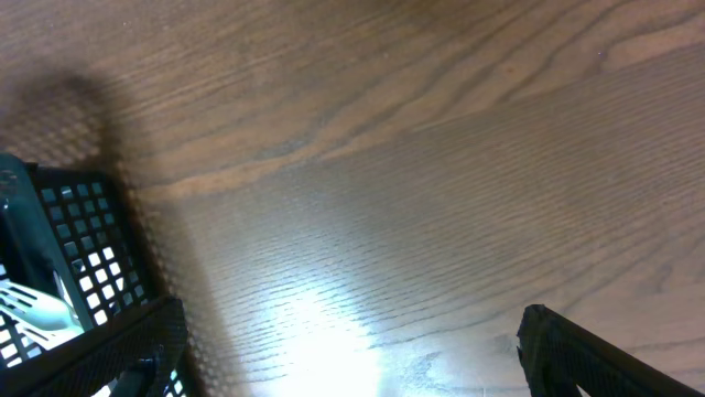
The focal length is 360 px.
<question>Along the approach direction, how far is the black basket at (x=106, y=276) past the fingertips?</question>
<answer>12.9 cm</answer>
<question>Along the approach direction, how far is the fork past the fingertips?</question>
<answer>14.2 cm</answer>
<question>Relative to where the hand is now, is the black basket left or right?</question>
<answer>left</answer>
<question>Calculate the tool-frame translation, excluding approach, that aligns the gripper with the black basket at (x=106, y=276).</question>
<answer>left by 17.0 cm, down by 8.2 cm</answer>
